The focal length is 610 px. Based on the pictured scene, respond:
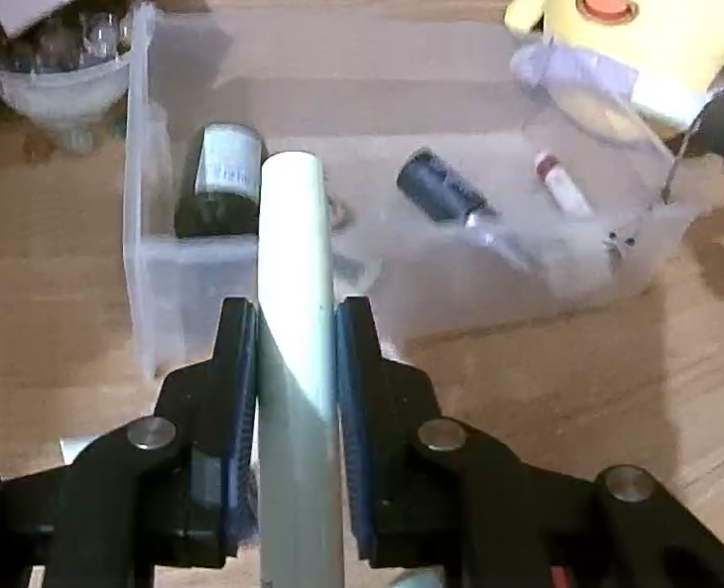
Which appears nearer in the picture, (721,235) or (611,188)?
(611,188)

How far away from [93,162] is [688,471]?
34.3 centimetres

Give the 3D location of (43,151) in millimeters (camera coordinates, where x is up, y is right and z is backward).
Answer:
(74, -177, -298)

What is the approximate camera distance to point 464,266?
233 mm

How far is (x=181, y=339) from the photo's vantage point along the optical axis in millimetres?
224

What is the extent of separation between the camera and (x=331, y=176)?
0.332 m

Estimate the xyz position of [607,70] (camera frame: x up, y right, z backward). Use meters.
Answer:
(0.129, 0.154, -0.335)

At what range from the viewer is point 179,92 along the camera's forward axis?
12.06 inches

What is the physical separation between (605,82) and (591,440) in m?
0.211

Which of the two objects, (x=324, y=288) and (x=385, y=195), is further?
(x=385, y=195)

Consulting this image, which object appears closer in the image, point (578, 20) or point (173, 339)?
point (173, 339)

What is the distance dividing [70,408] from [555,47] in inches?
13.29

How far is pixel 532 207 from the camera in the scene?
350 millimetres

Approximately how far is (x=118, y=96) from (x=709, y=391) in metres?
0.359

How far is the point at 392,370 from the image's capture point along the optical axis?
0.099 m

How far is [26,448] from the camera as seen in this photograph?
202 millimetres

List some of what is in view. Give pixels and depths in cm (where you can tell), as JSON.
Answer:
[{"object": "clear plastic bin", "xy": [152, 278]}, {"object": "pale green tube", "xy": [298, 377], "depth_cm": 11.3}, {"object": "dark tube", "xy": [444, 193], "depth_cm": 29.9}]

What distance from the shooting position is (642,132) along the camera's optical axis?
29.3cm
